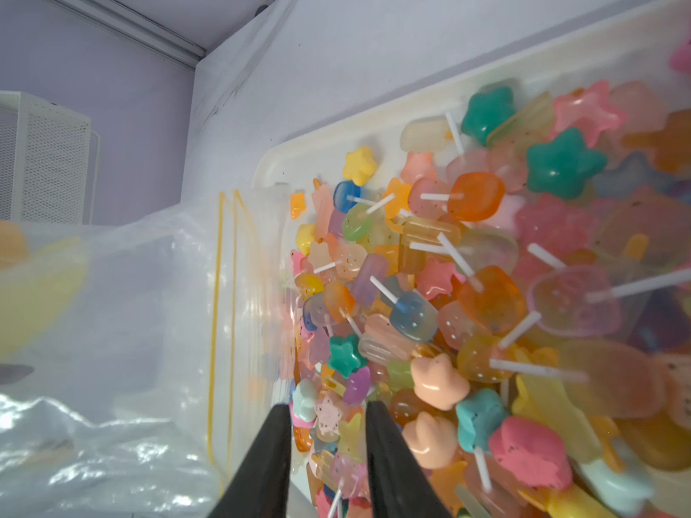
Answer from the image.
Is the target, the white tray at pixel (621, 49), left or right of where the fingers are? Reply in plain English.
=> The side of the gripper that the white tray at pixel (621, 49) is on is the right.
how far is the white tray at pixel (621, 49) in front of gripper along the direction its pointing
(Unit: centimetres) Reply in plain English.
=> Only counting the approach direction, the white tray at pixel (621, 49) is forward of the fingertip plane by 6.1 centimetres.
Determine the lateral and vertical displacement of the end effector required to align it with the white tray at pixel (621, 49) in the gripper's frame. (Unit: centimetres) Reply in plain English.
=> In the end effector's frame, pointing the fingers straight at the white tray at pixel (621, 49) calls for a shift of 10.6 centimetres to the right and 10.2 centimetres up.
